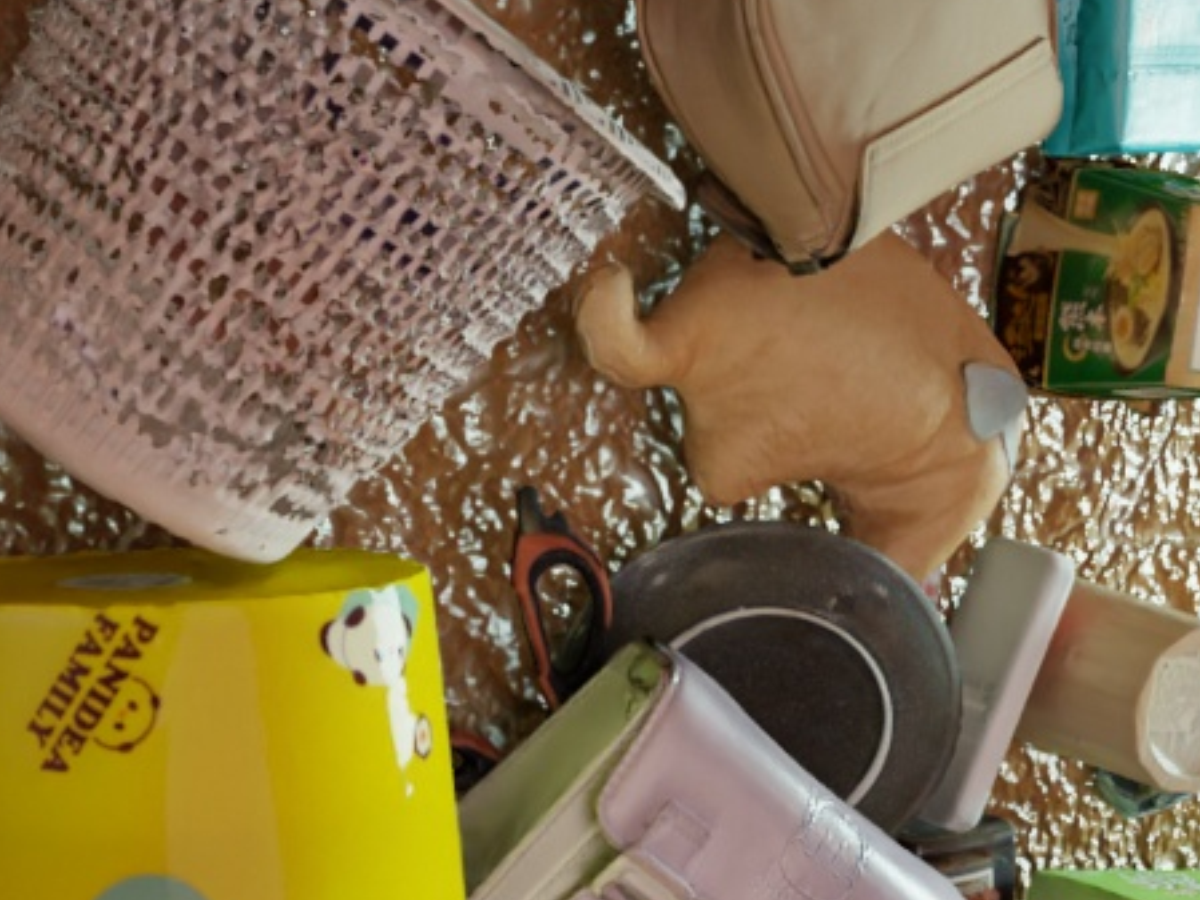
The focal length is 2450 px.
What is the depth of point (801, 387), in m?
0.971
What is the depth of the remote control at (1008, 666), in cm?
112.1
